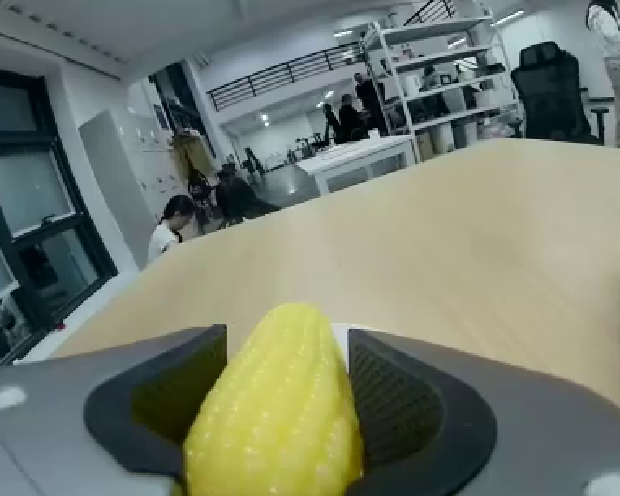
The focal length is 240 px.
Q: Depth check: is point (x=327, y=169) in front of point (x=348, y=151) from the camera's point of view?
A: Yes.
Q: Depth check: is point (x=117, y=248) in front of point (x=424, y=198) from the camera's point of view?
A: No.
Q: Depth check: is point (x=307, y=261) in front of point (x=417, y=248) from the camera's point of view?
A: No.
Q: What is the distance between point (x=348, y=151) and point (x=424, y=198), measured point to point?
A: Roughly 41.1 in in a straight line.
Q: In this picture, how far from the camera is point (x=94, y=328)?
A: 12.9 in from the camera.
